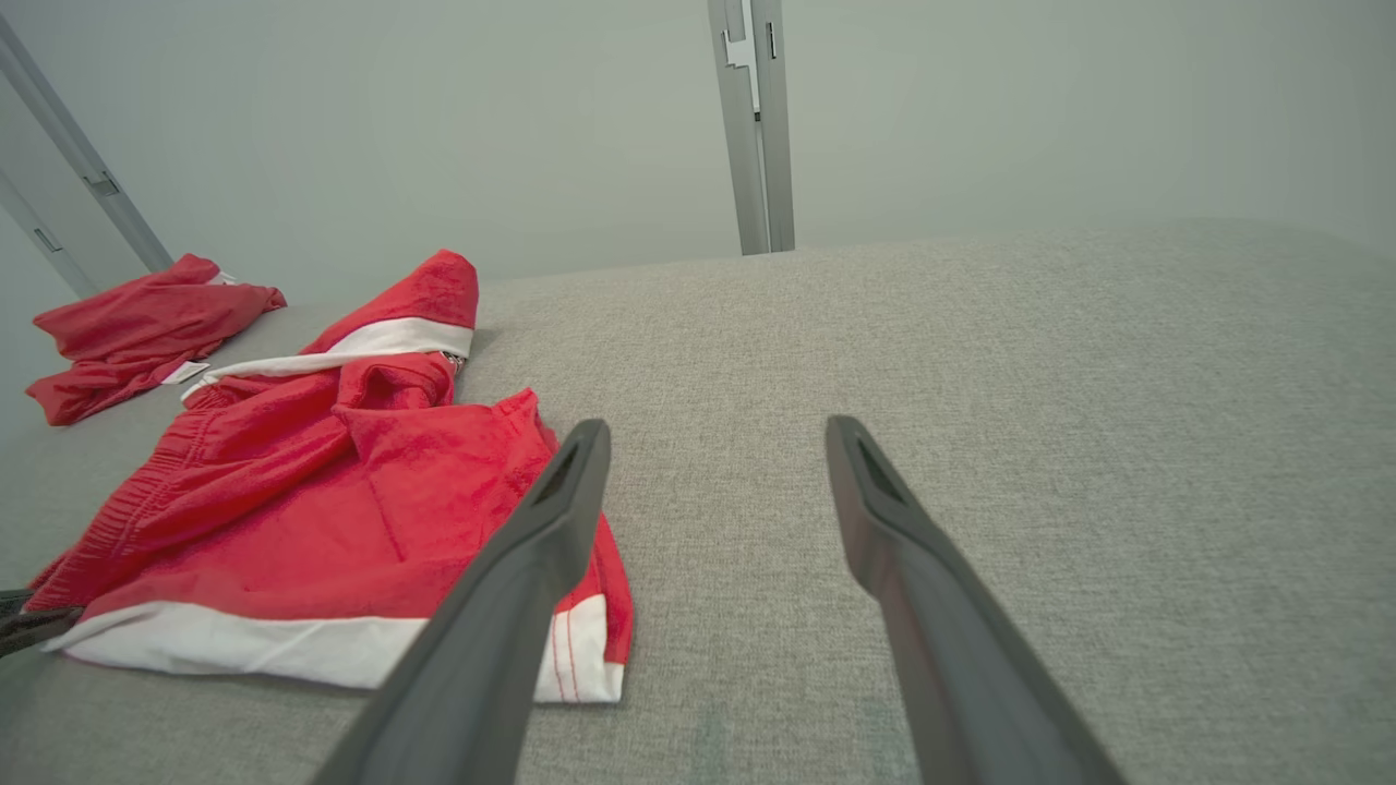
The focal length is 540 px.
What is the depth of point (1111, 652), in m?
0.153
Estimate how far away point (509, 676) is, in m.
0.066
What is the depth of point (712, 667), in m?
0.169
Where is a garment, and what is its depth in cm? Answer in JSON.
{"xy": [268, 559], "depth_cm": 23.0}
